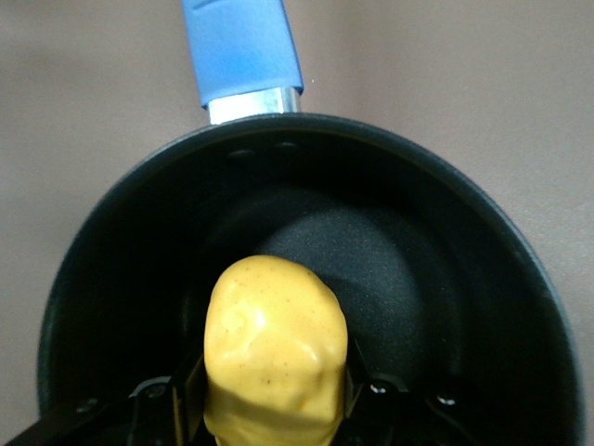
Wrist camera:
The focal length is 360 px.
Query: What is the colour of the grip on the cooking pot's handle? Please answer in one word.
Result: Blue
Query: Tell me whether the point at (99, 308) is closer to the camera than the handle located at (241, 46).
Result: no
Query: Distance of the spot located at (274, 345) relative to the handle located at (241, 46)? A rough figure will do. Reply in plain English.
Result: Somewhere around 10 centimetres.
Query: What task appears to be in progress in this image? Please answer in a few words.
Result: Manipulation at a cooking pot
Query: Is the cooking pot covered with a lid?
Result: No, the cooking pot is not covered with a lid.
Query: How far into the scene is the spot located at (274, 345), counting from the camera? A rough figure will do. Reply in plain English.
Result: 12 centimetres.
